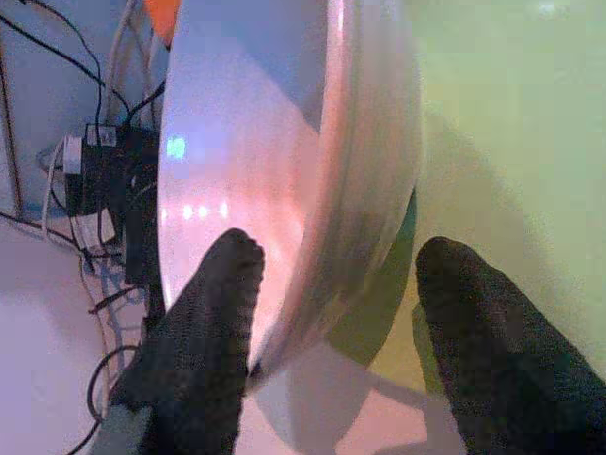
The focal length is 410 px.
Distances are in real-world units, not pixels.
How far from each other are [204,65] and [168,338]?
151mm

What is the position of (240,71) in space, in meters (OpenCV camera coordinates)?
(-0.028, -0.070, 0.183)

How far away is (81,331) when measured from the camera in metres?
0.586

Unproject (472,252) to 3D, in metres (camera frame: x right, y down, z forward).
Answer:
(0.039, 0.006, 0.093)

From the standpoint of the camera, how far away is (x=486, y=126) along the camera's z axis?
115 mm

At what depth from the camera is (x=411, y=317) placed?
0.411ft

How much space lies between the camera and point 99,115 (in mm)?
558

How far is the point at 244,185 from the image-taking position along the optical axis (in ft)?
0.678

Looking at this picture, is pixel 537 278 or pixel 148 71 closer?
pixel 537 278

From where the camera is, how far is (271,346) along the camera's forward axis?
0.085 m

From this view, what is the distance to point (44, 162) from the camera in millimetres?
605

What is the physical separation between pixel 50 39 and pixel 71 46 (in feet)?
0.071

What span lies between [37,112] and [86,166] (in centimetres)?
10.6

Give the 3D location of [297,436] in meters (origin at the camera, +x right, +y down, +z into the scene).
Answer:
(-0.003, 0.117, 0.227)

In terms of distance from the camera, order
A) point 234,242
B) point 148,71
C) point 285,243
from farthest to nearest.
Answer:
point 148,71
point 285,243
point 234,242

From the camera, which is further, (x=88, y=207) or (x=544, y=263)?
(x=88, y=207)

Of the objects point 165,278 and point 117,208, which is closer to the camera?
point 165,278

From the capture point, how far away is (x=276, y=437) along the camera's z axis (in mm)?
251

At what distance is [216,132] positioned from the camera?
20.2 cm

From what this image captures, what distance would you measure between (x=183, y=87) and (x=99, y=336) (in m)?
0.513

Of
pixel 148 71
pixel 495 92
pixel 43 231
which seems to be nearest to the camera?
pixel 495 92

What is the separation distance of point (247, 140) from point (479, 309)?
15.2 centimetres

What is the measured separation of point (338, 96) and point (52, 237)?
2.370ft
